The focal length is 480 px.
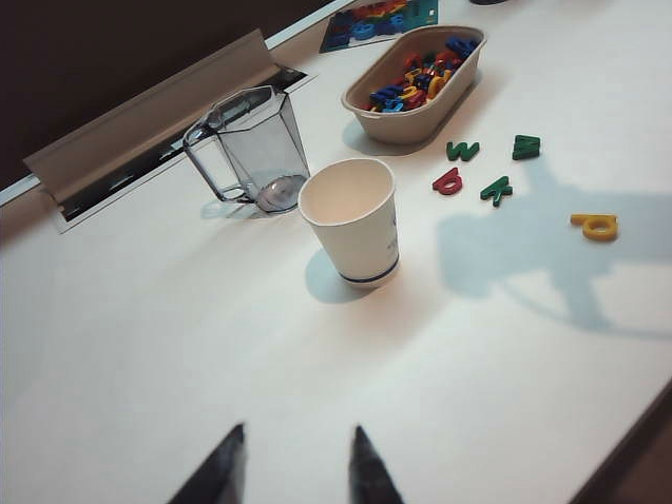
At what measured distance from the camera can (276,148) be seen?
435 mm

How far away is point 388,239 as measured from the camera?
1.166ft

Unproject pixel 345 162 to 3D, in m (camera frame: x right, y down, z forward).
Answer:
(0.007, -0.069, 0.371)

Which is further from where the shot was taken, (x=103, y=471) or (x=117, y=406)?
(x=117, y=406)

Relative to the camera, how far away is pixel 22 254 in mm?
560

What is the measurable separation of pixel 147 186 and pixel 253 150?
0.23 metres

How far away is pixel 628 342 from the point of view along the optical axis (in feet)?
1.00

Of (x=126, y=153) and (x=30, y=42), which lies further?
(x=126, y=153)

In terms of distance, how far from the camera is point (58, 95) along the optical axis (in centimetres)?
62.4

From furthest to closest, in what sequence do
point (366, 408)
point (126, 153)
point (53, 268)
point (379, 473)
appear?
point (126, 153) > point (53, 268) > point (366, 408) > point (379, 473)

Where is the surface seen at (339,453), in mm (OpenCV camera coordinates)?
(2, 128, 304)

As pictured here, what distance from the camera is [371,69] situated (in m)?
0.55

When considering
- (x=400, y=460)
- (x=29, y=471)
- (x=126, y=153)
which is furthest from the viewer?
(x=126, y=153)

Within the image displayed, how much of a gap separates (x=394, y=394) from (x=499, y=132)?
301 mm

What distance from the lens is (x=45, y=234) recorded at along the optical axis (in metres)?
0.58

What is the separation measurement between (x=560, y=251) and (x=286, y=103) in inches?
10.27

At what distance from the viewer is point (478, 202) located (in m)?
0.42

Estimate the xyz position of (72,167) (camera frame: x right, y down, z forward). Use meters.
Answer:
(-0.346, -0.111, 0.638)

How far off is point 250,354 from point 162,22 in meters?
0.51

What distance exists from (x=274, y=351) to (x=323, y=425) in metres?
0.07

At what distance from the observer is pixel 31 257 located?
1.804 ft

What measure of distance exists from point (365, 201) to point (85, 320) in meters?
0.28

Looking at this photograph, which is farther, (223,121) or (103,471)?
(223,121)
